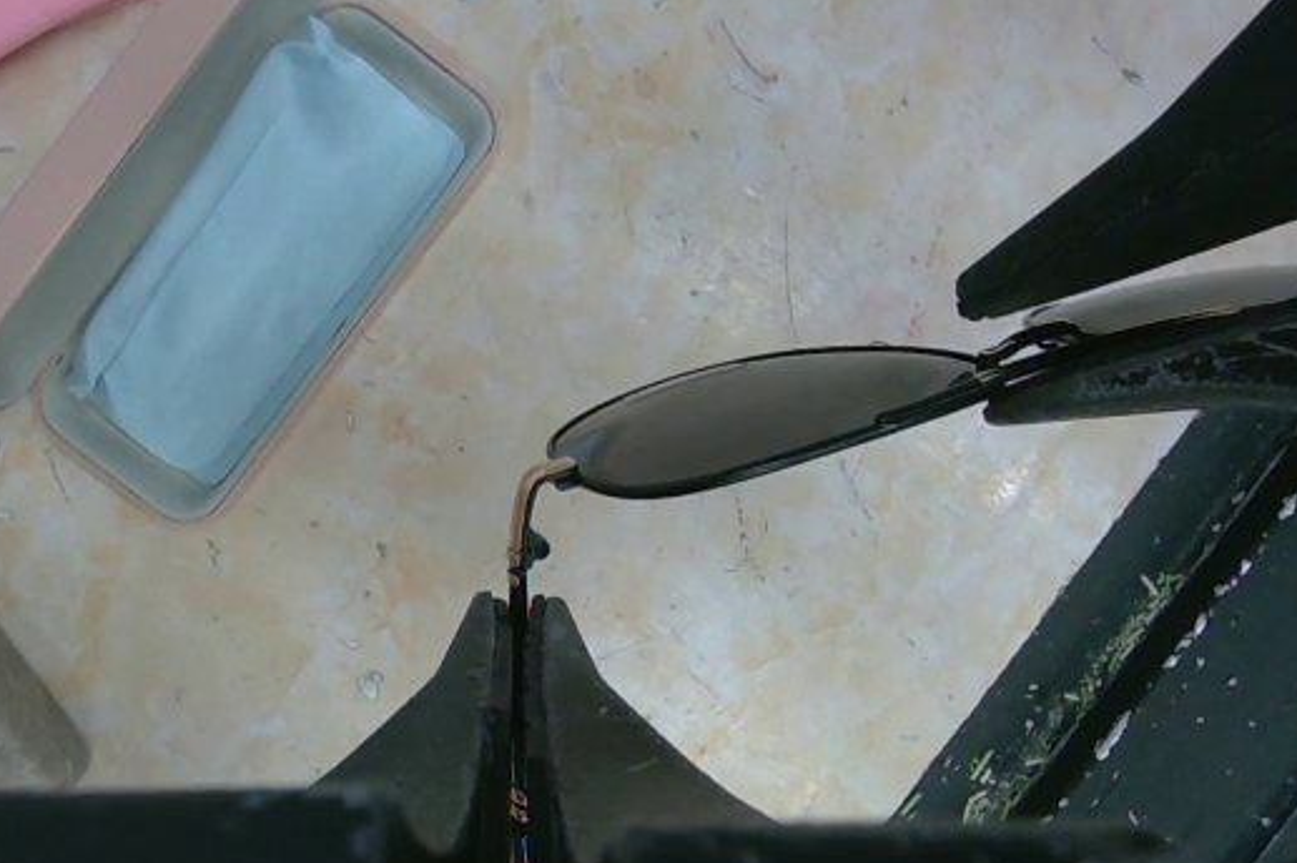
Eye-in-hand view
How long do you think the light-blue cloth at column 324, row 169 is? Report lengths in cm. Reply in plain English.

Roughly 13.4 cm.

Can you tell whether the light-blue cloth at column 324, row 169 is broader than 10 cm?

no

Compare the light-blue cloth at column 324, row 169 with the case lid at column 58, row 247: which one is closer to the camera? Reply in plain English.

That would be the case lid.

